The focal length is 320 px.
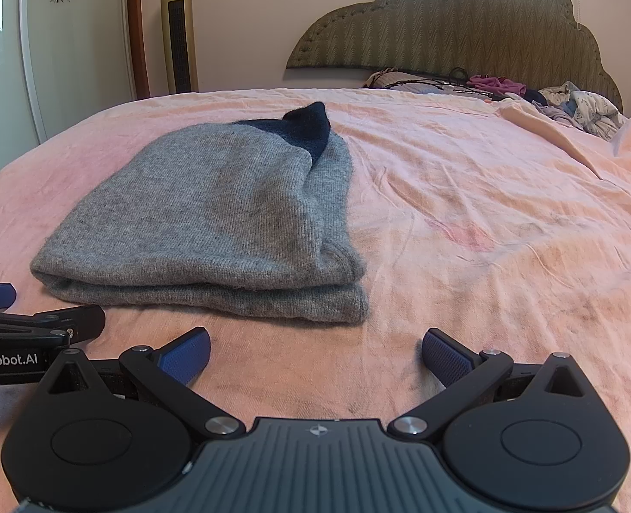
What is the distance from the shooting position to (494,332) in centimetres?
13.9

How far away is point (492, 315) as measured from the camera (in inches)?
5.77

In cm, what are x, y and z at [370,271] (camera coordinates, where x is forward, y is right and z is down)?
(17.9, 3.1, 0.8)

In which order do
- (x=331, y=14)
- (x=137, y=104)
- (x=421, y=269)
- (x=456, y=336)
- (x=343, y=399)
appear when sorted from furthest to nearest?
(x=331, y=14)
(x=137, y=104)
(x=421, y=269)
(x=456, y=336)
(x=343, y=399)

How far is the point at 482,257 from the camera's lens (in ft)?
0.598

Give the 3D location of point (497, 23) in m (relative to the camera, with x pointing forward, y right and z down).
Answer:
(1.026, 0.859, -1.100)

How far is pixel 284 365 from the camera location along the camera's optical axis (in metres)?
0.135

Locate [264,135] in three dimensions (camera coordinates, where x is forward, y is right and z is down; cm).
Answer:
(25.2, -4.2, -10.0)

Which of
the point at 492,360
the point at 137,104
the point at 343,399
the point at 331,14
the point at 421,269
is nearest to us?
the point at 492,360

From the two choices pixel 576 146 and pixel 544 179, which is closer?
pixel 544 179

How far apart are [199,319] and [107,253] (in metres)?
0.070

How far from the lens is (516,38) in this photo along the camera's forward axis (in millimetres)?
1057

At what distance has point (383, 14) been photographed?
1.076 metres

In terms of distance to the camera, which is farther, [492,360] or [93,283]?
[93,283]

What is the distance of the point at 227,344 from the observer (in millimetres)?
143

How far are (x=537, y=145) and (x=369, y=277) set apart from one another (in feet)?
1.357

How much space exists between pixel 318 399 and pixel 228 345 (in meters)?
0.050

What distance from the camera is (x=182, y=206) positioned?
0.193 metres

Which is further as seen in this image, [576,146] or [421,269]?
[576,146]

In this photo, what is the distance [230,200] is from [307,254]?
0.255ft

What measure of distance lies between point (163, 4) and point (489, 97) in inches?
51.91

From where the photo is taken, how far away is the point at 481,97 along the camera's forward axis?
35.88 inches

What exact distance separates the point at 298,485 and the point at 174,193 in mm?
198
